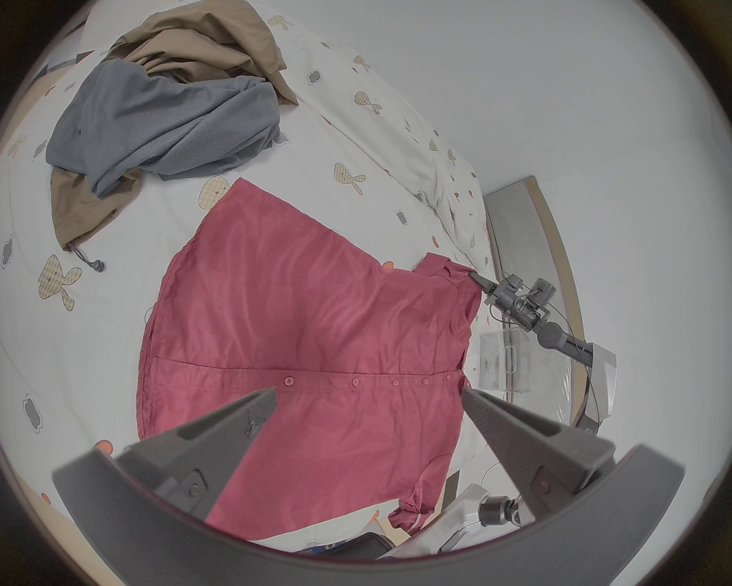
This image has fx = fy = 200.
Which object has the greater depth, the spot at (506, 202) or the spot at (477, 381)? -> spot at (506, 202)
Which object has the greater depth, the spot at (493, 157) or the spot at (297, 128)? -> spot at (493, 157)
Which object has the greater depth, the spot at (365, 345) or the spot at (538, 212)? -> spot at (538, 212)
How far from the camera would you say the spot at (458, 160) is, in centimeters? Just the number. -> 86.2
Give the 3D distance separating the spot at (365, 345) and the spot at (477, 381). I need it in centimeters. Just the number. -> 53.5
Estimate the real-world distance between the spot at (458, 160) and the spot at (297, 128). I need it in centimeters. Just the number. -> 90.5
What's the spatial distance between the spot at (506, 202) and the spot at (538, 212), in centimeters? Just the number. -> 23.6
